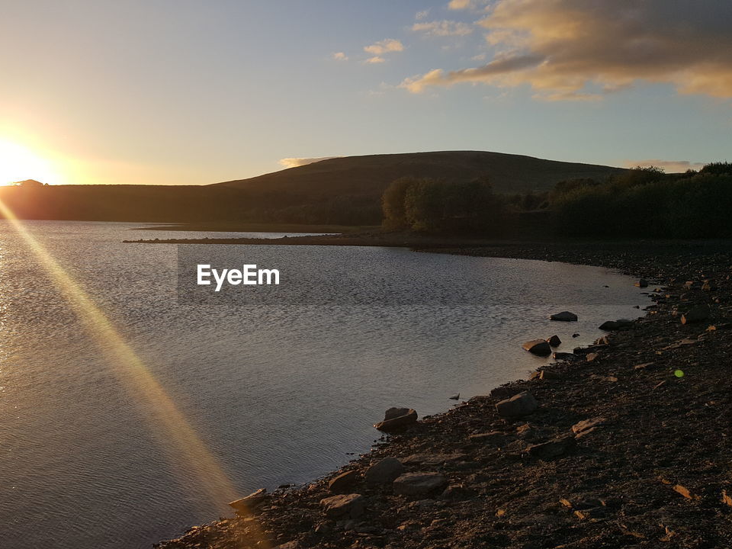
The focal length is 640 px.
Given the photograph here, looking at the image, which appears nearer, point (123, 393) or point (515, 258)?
point (123, 393)

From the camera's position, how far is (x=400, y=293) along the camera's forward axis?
41.6 meters

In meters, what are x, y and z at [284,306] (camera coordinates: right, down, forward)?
(-4.57, 1.76, 35.43)

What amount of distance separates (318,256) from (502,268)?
80.1ft

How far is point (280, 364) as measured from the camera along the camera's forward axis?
21279mm

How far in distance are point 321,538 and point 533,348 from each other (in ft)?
49.9

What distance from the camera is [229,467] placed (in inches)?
497

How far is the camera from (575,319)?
3085cm

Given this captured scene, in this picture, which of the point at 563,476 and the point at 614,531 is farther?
the point at 563,476

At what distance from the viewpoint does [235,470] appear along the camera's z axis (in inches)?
493

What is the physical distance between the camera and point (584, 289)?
4383cm

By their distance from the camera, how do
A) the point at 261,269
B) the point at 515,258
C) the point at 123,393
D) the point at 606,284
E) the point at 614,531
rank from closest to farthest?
the point at 614,531 < the point at 123,393 < the point at 606,284 < the point at 261,269 < the point at 515,258

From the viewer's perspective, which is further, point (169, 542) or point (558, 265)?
point (558, 265)

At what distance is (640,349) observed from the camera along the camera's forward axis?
2143 centimetres

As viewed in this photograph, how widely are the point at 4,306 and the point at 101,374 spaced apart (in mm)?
18859

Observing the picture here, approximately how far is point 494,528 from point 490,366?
12.5m

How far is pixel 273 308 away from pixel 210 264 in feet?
112

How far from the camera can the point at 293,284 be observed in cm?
4709

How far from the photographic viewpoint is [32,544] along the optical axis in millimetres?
9407

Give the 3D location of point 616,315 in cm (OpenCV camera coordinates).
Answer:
(1200, 196, 3173)

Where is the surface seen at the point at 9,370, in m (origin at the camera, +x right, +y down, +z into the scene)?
(-11.42, 3.10, 19.88)

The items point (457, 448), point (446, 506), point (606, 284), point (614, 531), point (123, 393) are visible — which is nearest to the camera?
point (614, 531)

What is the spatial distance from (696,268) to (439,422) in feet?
149
